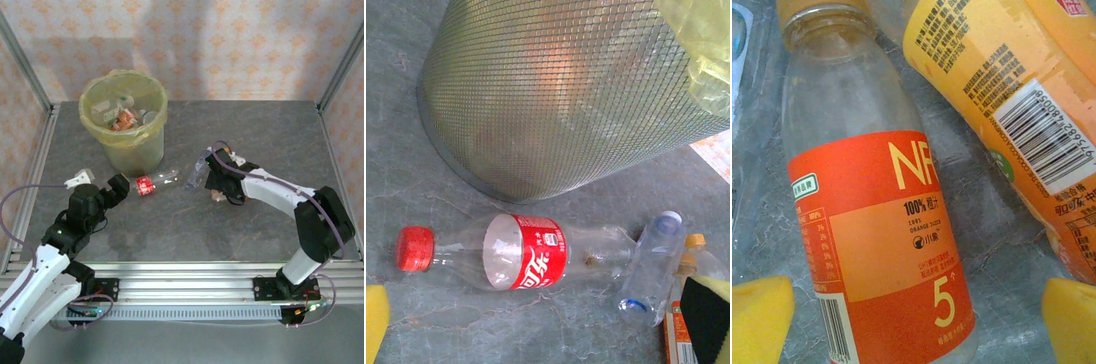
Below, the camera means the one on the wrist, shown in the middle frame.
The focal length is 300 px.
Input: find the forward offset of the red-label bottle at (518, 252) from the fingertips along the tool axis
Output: 0.110 m in the pointing direction.
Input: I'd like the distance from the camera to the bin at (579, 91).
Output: Depth: 0.171 m.
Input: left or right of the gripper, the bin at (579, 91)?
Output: Right, judging by the image.
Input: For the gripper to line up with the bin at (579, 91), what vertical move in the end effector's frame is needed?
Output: Target offset 0.045 m up.
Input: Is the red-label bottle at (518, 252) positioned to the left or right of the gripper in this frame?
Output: Left, as far as I can tell.
